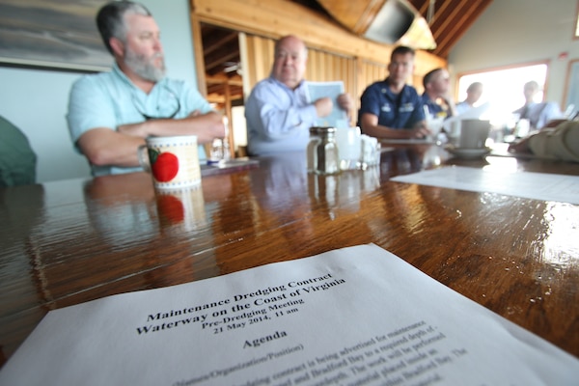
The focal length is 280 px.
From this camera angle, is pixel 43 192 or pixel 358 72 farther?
pixel 358 72

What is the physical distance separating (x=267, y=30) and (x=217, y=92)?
5033mm

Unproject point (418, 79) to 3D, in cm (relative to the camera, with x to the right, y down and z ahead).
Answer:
(264, -232, 571)

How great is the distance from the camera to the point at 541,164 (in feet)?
2.16

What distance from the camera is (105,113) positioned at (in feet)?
3.55

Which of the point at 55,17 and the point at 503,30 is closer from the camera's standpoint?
the point at 55,17

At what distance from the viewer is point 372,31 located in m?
3.15

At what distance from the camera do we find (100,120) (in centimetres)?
103

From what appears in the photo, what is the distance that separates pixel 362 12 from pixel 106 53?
2484mm

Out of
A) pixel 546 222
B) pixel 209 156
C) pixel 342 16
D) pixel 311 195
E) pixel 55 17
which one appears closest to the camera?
pixel 546 222

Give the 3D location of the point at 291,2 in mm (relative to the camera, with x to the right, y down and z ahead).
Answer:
(26, -2053, 2998)

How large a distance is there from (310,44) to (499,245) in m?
3.57

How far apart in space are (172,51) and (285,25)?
1.39 metres

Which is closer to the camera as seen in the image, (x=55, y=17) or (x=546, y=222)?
(x=546, y=222)

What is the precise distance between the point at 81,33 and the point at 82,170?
2.70 ft

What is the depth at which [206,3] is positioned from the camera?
2264 millimetres

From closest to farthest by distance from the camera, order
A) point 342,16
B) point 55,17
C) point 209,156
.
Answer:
point 55,17 → point 209,156 → point 342,16

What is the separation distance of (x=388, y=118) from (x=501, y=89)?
5517mm

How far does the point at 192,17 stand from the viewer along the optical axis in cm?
220

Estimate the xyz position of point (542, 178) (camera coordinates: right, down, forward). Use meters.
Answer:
(0.45, -0.03, 0.49)

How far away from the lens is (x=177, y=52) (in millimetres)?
2152

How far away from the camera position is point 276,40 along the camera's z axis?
3.04 meters

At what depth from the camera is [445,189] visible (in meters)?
0.44
